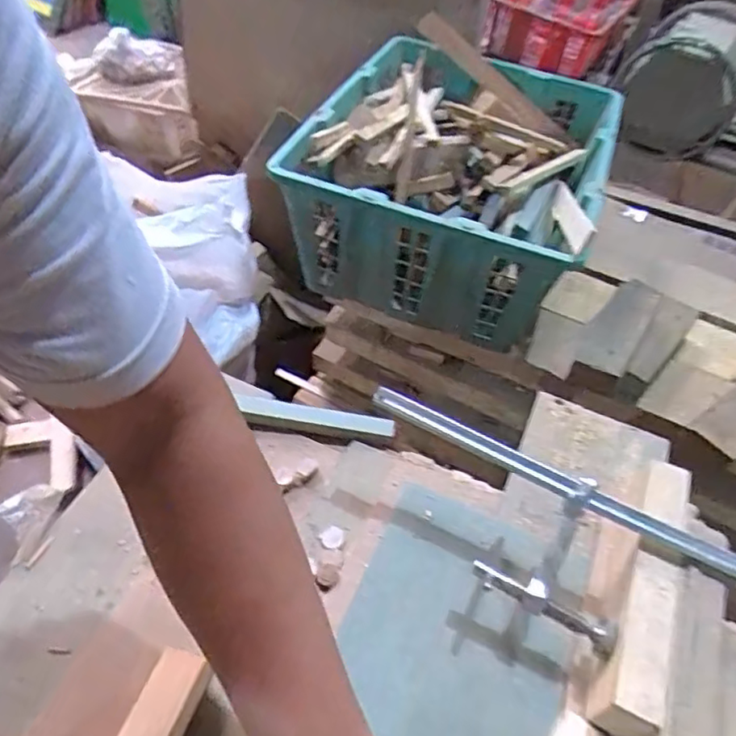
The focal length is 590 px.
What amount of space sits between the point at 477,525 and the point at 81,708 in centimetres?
33.0

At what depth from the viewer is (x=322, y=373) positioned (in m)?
1.089

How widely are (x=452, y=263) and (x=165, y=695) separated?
1.802 ft

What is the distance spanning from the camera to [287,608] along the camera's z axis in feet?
1.048

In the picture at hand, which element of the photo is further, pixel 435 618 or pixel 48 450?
pixel 48 450

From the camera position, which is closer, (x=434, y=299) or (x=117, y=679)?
(x=117, y=679)

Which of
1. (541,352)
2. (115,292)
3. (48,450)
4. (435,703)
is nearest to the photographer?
(115,292)

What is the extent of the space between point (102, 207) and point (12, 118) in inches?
2.11

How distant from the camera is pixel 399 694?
1.434ft

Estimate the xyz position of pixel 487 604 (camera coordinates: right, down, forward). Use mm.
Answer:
(96, 191, 477)

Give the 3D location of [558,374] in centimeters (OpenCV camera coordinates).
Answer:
(25.6, 0.9, 79.1)

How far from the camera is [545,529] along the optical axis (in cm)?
52.5

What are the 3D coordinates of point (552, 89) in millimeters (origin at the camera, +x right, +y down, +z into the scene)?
(310, -469, 993)

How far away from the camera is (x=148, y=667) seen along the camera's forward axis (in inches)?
17.12

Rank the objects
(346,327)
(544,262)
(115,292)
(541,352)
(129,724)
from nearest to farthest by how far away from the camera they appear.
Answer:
(115,292) < (129,724) < (544,262) < (541,352) < (346,327)

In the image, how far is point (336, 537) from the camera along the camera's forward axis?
514mm

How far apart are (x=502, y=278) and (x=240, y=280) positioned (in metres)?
0.588

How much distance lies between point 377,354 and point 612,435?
463mm

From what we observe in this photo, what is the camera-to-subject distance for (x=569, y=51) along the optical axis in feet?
5.951

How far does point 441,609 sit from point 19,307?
37.4cm

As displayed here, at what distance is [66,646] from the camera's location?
1.445 ft

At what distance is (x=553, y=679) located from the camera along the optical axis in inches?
17.33

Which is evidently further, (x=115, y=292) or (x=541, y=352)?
(x=541, y=352)
